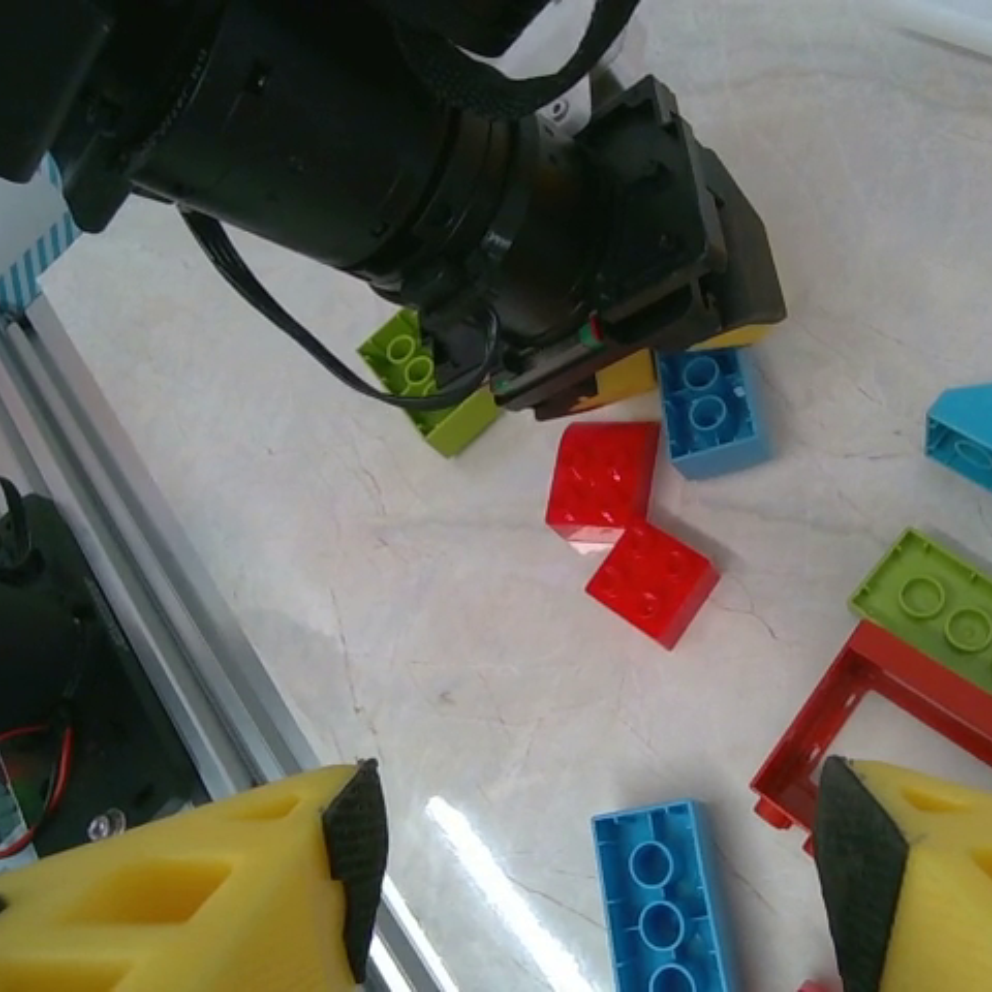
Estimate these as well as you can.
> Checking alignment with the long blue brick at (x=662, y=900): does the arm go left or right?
right
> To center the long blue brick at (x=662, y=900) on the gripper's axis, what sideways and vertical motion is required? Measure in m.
right: 0.020 metres and down: 0.131 metres
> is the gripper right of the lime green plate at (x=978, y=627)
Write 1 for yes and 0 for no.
0
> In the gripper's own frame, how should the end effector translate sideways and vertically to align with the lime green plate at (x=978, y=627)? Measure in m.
right: 0.114 metres and down: 0.067 metres
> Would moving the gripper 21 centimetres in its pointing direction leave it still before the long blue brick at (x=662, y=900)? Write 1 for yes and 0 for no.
0
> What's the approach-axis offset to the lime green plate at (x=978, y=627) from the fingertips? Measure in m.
0.130 metres
